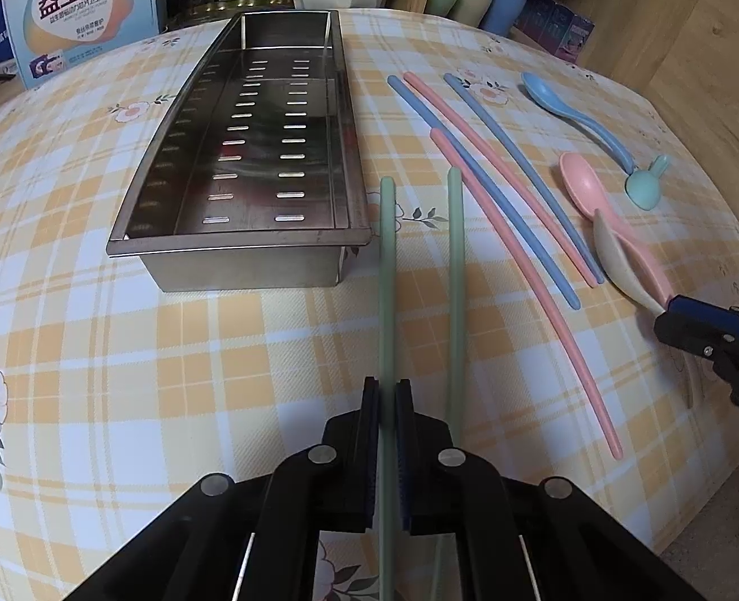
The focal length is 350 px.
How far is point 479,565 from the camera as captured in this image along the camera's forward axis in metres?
0.04

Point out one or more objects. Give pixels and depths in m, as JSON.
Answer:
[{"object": "worktop", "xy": [105, 320], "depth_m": 0.125}, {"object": "steel tray", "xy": [240, 248], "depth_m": 0.107}]

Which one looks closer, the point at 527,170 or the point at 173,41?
the point at 527,170

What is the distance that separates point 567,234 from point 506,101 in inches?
6.47

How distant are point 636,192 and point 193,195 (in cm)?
33.5

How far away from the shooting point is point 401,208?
6.98 inches

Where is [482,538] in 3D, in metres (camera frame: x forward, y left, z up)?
(0.048, -0.019, -0.042)

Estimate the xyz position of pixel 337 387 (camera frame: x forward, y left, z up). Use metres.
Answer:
(0.129, 0.012, -0.033)

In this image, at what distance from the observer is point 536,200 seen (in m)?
0.19

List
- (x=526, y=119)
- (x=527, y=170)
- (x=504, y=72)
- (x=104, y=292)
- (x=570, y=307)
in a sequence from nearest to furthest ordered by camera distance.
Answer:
(x=104, y=292)
(x=570, y=307)
(x=527, y=170)
(x=526, y=119)
(x=504, y=72)

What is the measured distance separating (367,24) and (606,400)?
421mm

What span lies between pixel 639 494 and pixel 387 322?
0.532 feet

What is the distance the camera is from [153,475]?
10.1 cm

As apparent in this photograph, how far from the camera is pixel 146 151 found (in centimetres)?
12.1

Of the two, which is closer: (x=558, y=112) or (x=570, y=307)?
(x=570, y=307)

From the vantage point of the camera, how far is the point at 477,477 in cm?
6.6

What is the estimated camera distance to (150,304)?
0.13 meters

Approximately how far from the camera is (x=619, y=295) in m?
0.17
